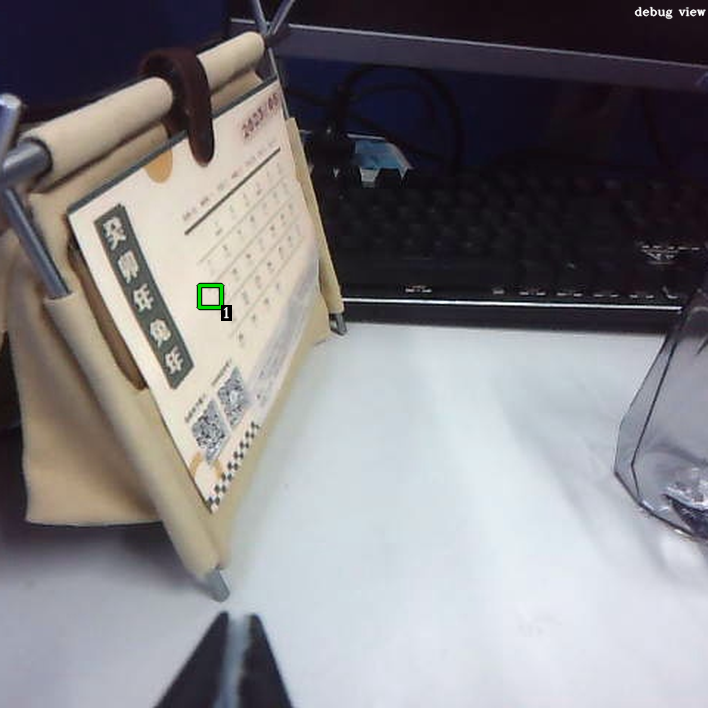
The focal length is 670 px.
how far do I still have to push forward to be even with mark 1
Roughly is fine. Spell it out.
one hundred sixty-one millimetres
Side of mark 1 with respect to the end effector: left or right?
left
